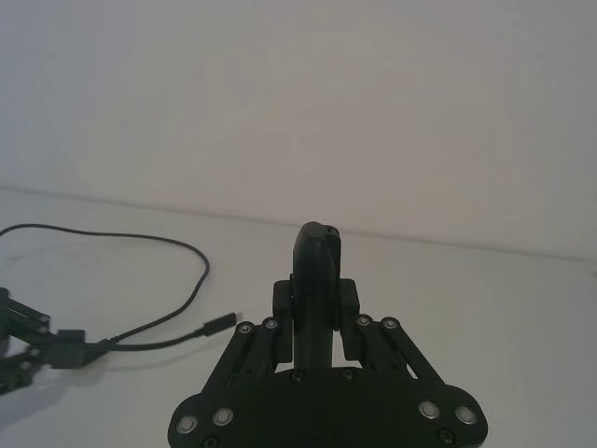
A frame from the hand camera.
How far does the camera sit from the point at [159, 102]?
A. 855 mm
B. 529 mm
B
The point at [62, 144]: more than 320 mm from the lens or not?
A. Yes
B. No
A
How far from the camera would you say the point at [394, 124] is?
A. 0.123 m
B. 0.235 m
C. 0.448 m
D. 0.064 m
C
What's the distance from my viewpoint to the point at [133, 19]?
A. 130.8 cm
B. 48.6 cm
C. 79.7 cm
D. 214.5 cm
B
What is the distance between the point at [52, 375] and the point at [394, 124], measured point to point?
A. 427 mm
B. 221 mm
A
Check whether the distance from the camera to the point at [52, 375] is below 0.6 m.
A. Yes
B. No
A
